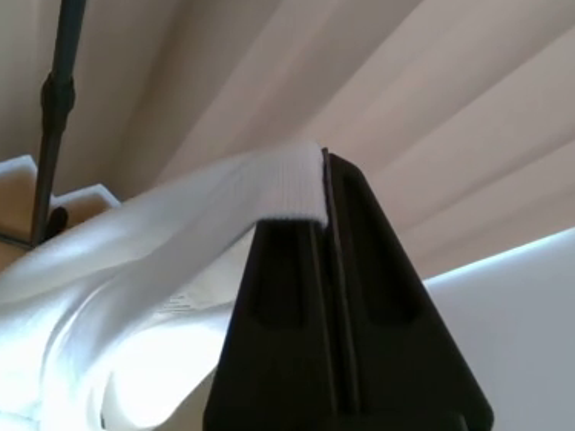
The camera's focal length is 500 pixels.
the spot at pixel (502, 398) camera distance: 109.2 cm.
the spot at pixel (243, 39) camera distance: 74.9 cm.
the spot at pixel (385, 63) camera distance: 73.7 cm.
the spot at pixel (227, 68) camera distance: 80.6 cm.
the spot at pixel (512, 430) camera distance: 104.4 cm.
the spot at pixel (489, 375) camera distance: 114.0 cm.
